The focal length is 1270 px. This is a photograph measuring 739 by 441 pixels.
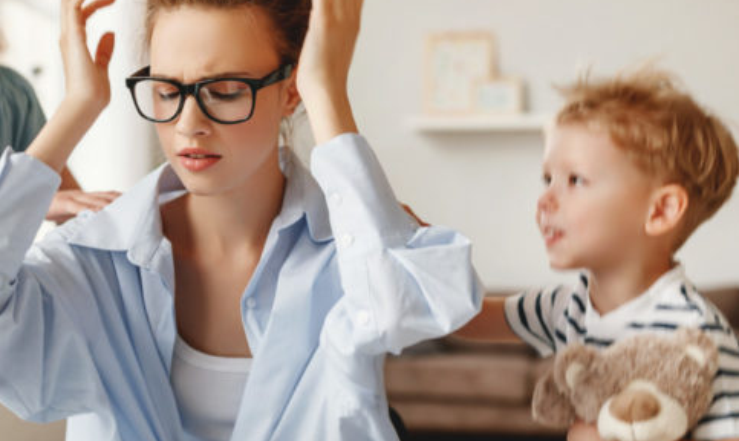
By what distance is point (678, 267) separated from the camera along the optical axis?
148 cm

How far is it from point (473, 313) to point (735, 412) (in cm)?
33

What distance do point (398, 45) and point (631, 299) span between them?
535cm

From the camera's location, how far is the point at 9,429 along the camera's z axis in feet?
14.4

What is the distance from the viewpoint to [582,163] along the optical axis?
4.72 feet

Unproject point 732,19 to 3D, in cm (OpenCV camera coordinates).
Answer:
(177, -99, 654)

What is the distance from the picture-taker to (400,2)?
670 cm

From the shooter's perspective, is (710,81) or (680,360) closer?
(680,360)

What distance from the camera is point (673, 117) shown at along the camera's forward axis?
1.43 metres

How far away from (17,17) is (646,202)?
4.11 m

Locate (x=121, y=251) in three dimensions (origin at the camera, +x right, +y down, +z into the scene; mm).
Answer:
(-268, 34, 1353)

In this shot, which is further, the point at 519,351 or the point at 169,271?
the point at 519,351

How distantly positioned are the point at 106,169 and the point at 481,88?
2.19 metres

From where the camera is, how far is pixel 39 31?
17.0ft

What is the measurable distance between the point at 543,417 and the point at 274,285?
33cm

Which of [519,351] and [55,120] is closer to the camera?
[55,120]

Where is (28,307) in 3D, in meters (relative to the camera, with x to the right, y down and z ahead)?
(-0.35, 0.09, 1.26)

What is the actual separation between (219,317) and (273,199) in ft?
0.48

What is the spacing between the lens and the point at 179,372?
1.34 metres

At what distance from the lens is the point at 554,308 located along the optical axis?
58.5 inches

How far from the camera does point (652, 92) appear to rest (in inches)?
56.9
